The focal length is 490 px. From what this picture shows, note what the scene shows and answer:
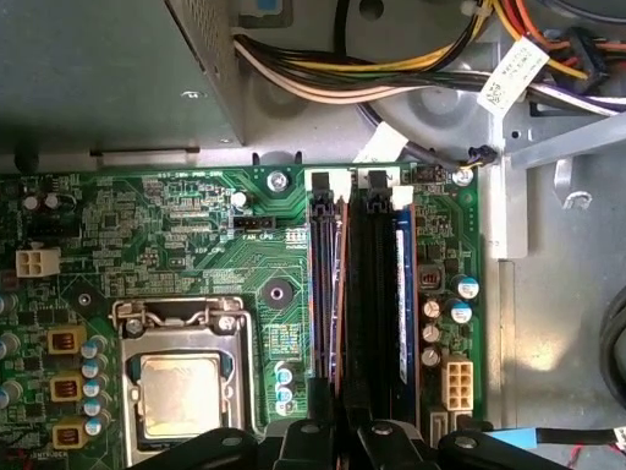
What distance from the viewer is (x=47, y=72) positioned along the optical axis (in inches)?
3.92

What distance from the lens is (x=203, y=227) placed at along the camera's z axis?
18.6cm

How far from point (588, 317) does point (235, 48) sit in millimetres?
184

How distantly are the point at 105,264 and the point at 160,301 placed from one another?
0.026m

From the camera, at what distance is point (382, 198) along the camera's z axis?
6.75 inches

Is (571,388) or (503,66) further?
(571,388)

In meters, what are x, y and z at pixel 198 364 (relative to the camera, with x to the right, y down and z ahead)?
(-0.044, 0.049, 0.182)

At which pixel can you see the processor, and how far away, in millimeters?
[182,395], 181 millimeters

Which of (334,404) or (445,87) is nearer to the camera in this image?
(334,404)

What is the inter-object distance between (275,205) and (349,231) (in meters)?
0.035

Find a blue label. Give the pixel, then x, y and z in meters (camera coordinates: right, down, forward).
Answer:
(404, 302), at (0.030, 0.023, 0.163)

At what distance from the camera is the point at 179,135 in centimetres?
16.6

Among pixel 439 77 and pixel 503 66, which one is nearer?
pixel 503 66

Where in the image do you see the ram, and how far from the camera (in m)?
(367, 302), 0.167 m

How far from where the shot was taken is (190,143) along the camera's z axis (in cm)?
18.2

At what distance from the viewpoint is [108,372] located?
18.1cm

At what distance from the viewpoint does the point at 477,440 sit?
105 millimetres

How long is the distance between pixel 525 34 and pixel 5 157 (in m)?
0.196

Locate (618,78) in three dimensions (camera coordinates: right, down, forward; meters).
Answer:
(0.122, -0.062, 0.196)

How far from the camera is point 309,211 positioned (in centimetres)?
17.2
